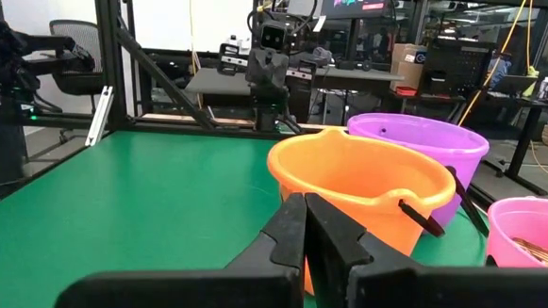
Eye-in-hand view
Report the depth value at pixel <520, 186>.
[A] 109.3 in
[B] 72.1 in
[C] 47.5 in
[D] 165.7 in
[A]
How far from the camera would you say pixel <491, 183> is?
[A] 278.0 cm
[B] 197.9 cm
[A]
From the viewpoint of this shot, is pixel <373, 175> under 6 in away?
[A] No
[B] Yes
[A]
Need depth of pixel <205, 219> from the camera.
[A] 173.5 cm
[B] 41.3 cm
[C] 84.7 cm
[B]
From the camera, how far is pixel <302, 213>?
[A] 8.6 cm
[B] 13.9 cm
[A]
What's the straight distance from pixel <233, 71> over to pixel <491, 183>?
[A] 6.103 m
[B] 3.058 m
[B]
